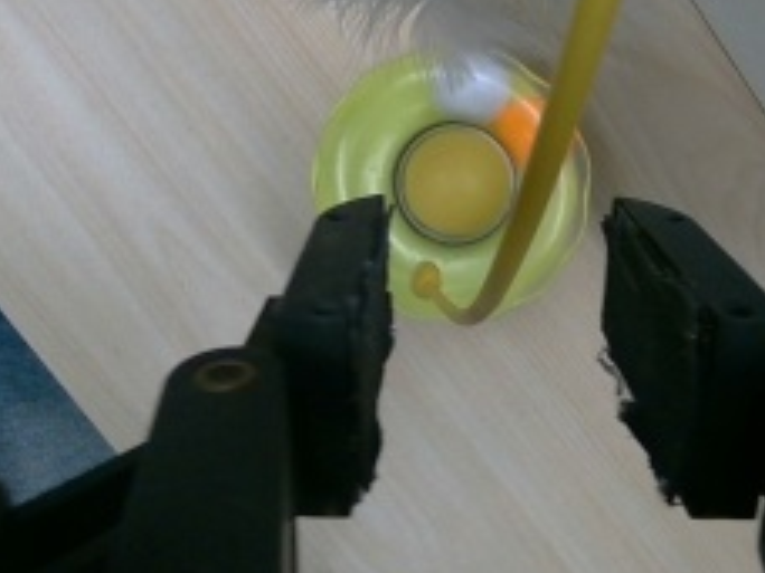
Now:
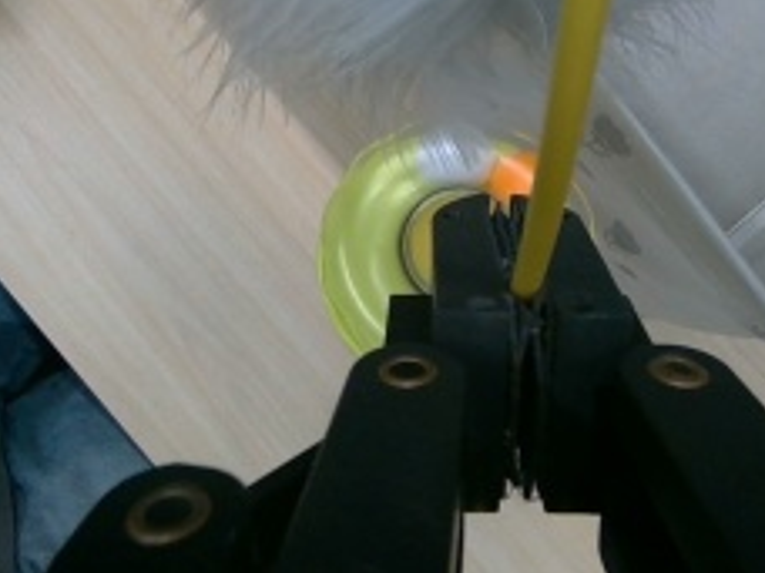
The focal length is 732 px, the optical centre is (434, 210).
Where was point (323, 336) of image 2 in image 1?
hidden
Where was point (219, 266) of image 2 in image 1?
[227, 141]
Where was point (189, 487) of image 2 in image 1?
on the gripper
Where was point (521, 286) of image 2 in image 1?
on the gripper
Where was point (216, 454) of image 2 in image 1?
hidden
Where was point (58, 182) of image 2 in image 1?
out of view
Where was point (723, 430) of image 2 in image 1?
on the gripper
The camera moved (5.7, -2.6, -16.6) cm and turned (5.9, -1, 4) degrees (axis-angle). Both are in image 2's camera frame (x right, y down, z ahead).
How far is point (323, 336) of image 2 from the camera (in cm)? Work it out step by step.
In image 1: hidden, so can't triangulate
Depth ≈ 43.6 cm
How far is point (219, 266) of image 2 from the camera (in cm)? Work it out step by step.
In image 1: (227, 141)
Lens distortion: small
Without the rotation = (227, 141) rotated by (-5.9, 1, -4) degrees = (240, 231)
Shift in y = 231 - 266 = -35 px
Pixels from centre = 231 - 210 = 21 px
Depth = (focal length · move down - pixels from centre · move ahead) / shift = (732 · (-2.6) - 21 · (-16.6)) / (-35) = (-1903.2 - (-348.6)) / (-35) = -1554.6 / (-35) = 44.4 cm
